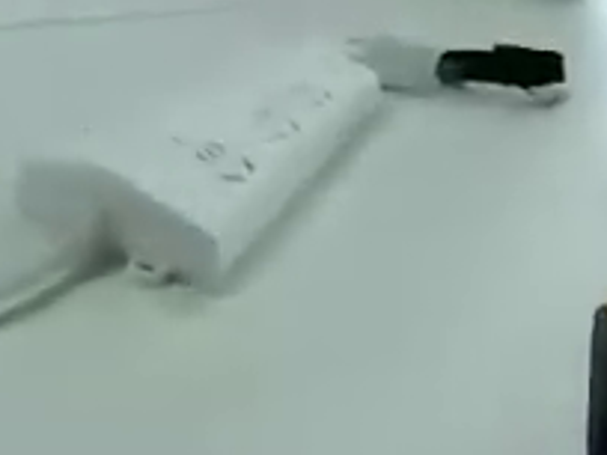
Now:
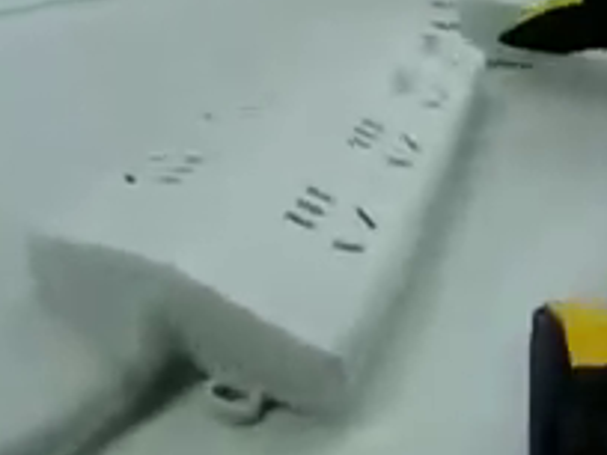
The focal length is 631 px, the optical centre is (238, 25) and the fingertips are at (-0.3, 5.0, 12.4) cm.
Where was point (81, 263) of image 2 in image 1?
[59, 175]
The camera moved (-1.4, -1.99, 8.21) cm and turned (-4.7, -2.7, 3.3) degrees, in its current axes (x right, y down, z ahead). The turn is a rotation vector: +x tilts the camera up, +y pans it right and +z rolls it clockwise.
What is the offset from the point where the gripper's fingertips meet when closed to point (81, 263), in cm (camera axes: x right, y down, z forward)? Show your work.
In image 1: (59, 175)
Lens distortion: large, but it has little effect on this depth
Corrected for the turn = (59, 175) rotated by (4.7, 2.7, -3.3) degrees = (101, 129)
Parallax in y = 129 - 263 = -134 px
Pixels from centre = 129 - 25 = 104 px
Depth = (focal length * move down - pixels from centre * move ahead) / parallax = (631 * (-1.99) - 104 * 8.21) / (-134) = (-1255.69 - 853.84) / (-134) = -2109.53 / (-134) = 15.7 cm
Right of the camera: about -4.2 cm
Down from the camera: about 6.4 cm
From the fingertips = (right, down, depth) - fingertips = (-4.2, 6.4, 15.7) - (-0.3, 5.0, 12.4) = (-3.9, 1.4, 3.3) cm
Would closing now pinch that exact spot? no
